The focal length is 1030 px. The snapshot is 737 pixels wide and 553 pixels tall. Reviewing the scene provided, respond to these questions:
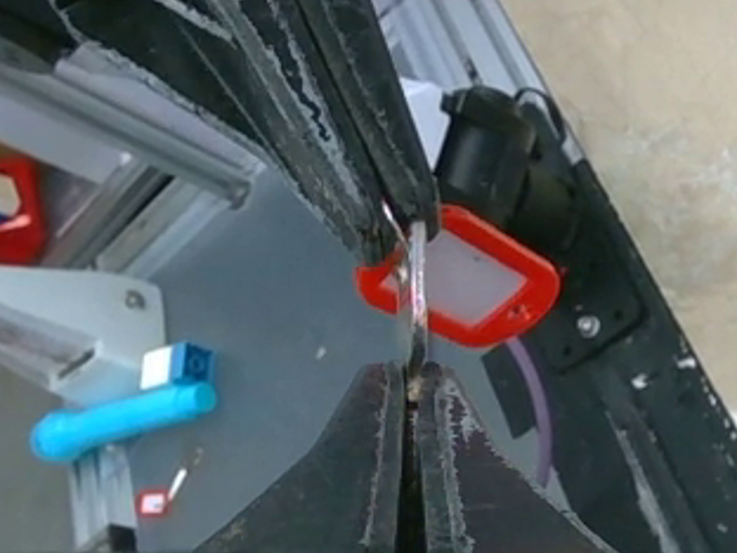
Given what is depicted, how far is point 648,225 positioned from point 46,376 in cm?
56.7

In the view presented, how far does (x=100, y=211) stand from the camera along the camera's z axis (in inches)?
46.19

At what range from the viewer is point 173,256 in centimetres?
99.6

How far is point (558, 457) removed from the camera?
62.8cm

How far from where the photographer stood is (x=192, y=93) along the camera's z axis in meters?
0.169

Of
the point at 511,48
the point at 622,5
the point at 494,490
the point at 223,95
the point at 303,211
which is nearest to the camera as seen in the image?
the point at 494,490

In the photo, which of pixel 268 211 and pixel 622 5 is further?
pixel 268 211

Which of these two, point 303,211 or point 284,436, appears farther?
point 303,211

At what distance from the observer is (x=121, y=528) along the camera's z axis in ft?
2.914

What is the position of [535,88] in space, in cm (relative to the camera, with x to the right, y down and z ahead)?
(12.2, -13.7, 74.4)

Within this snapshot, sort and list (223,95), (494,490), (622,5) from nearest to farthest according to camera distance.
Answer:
(494,490)
(223,95)
(622,5)

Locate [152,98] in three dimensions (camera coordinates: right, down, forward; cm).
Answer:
(-17.9, -14.9, 86.3)

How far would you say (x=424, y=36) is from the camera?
84.4 cm

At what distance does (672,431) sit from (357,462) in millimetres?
518

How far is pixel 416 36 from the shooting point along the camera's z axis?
2.790 feet

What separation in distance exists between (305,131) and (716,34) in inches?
22.69

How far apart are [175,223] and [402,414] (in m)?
0.899

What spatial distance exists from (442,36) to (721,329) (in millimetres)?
362

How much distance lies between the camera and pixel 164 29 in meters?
0.175

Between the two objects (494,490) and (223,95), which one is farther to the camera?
(223,95)

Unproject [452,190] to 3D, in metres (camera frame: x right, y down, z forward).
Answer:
(0.047, -0.048, 0.564)

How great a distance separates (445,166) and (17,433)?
2376 mm

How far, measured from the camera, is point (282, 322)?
85.3 cm
